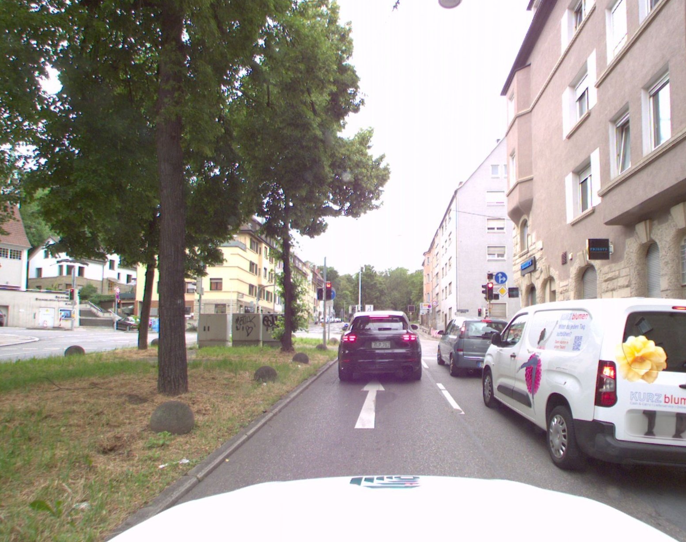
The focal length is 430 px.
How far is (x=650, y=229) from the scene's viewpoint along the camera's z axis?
1031cm

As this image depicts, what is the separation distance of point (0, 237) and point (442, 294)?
4828 cm

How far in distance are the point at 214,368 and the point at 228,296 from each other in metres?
44.3

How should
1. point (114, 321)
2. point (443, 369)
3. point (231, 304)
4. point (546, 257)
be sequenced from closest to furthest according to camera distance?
point (443, 369), point (546, 257), point (114, 321), point (231, 304)

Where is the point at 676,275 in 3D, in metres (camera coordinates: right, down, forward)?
(7.82, 0.10, 9.39)

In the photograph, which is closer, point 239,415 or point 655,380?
point 655,380

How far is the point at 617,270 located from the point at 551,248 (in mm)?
5209

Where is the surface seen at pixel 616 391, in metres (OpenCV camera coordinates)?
(2.48, 1.07, 3.58)

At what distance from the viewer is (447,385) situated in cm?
912

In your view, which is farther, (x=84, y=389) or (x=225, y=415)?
(x=84, y=389)

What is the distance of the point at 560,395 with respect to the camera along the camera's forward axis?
4183 millimetres

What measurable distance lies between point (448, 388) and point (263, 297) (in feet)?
185

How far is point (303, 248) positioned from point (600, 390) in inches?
473

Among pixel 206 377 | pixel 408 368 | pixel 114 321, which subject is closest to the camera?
pixel 206 377

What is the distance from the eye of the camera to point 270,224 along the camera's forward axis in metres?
13.1

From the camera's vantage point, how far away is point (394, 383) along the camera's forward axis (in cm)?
958

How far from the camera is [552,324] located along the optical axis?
16.1 ft

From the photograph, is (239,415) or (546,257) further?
(546,257)

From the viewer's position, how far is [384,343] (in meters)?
9.45

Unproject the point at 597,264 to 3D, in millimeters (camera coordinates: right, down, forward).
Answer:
(8139, -206, 13086)

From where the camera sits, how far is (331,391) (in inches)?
350

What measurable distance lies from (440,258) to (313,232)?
4075 cm

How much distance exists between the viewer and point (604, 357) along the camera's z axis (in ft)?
12.1
